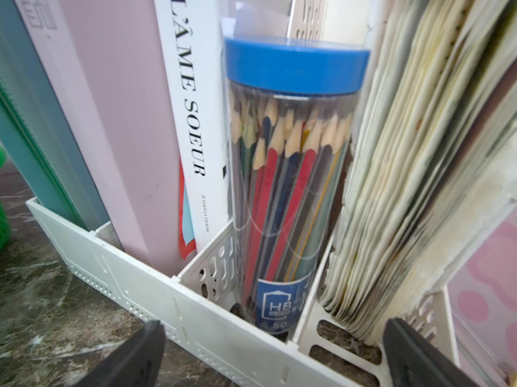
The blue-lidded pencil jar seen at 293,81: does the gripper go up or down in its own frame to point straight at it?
up
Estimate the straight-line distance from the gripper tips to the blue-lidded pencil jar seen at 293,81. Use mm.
95
